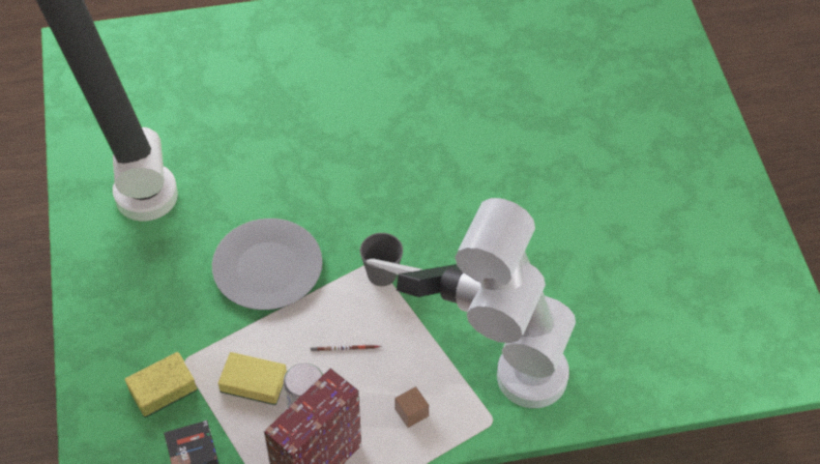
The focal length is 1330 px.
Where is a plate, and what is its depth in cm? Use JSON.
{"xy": [267, 263], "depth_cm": 241.8}
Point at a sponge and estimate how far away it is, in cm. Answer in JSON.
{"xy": [252, 378], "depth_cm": 224.6}
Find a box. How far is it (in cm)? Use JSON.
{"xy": [318, 424], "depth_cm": 201.7}
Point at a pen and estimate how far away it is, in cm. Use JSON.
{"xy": [344, 347], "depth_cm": 231.0}
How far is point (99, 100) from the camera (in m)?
2.22
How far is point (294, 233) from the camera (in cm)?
244.4
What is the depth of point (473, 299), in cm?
204.8
